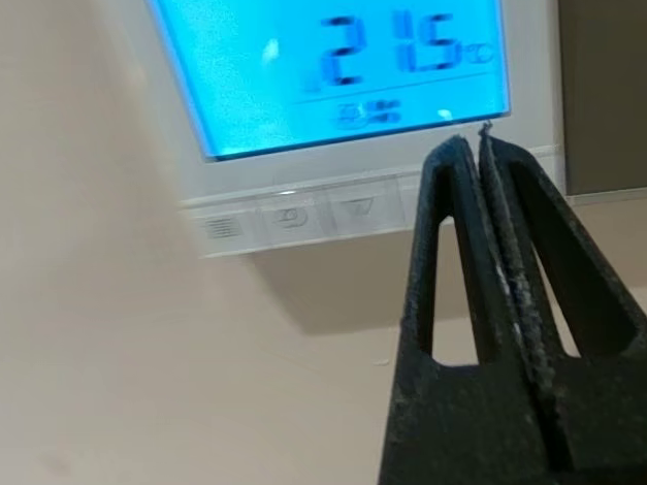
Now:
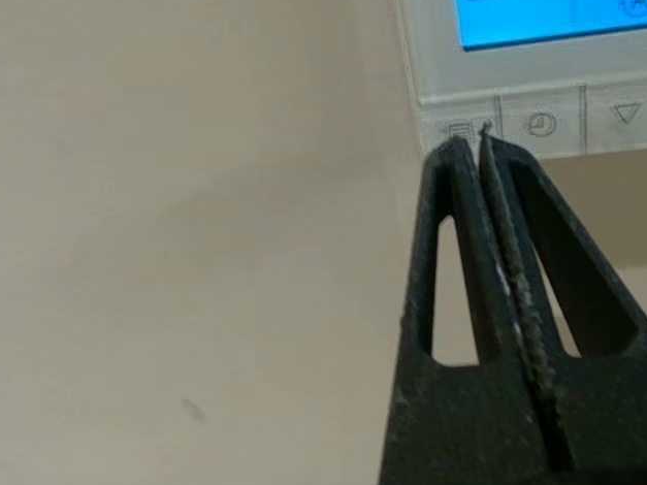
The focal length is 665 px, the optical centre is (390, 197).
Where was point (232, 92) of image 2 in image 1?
[36, 194]
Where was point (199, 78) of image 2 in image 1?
[4, 184]
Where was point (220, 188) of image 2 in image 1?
[40, 273]
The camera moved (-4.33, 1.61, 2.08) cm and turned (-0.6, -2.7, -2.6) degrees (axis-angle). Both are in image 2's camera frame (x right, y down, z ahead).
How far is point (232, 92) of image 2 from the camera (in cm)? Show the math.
Same point in image 1: (36, 194)
Lens distortion: small
Without the rotation = (36, 194) rotated by (0.6, 2.7, 2.6) degrees = (76, 172)
Disparity in x = 76 - 232 = -156 px
Pixels from centre = 76 - 390 = -314 px
Depth = (focal length * move right - pixels from centre * move ahead) / disparity = (665 * (-4.33) - (-314) * 2.08) / (-156) = (-2879.45 - (-653.12)) / (-156) = -2226.33 / (-156) = 14.3 cm
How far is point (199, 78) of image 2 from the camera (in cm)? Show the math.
Same point in image 1: (4, 184)
Lens distortion: small
Without the rotation = (4, 184) rotated by (0.6, 2.7, 2.6) degrees = (46, 161)
Disparity in x = 46 - 199 = -153 px
Pixels from centre = 46 - 390 = -344 px
Depth = (focal length * move right - pixels from centre * move ahead) / disparity = (665 * (-4.33) - (-344) * 2.08) / (-153) = (-2879.45 - (-715.52)) / (-153) = -2163.93 / (-153) = 14.1 cm
